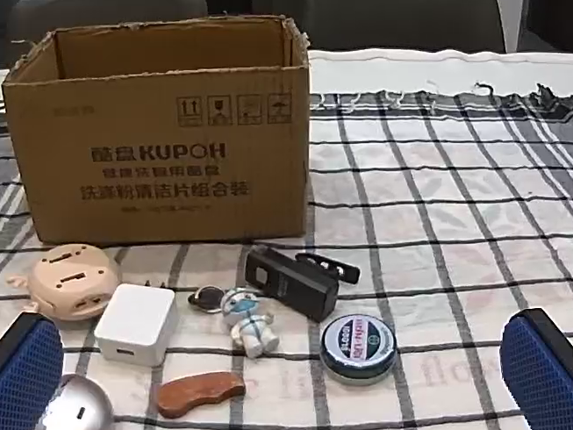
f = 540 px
Operator: For the log: distance between the round tin at (357,347) and the beige round gadget at (68,277) (millimetres)? Digits only.
Robot: 205
Operator: Ranking the round tin and the silver ball by distance from the camera, which comes out farther?
Robot: round tin
Operator: I'm curious how wide the black adapter is. Use millimetres. Digits only.
Robot: 44
Operator: What's the depth to the white charger cube (millimetres)? Digits only.
Robot: 339
